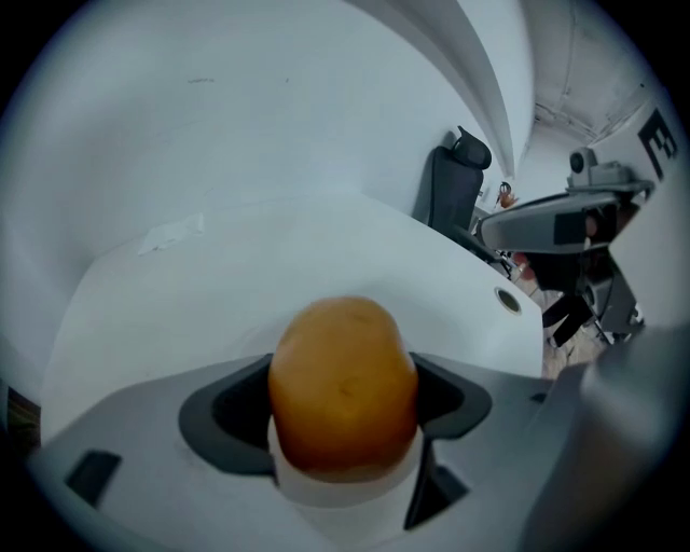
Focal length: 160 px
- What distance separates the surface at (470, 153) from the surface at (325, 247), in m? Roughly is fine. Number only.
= 1.02
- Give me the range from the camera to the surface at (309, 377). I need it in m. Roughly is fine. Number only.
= 0.07
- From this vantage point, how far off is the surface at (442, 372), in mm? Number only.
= 69
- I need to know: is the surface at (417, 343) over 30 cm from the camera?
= No
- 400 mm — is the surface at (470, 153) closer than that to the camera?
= No
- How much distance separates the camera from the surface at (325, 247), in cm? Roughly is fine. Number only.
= 24
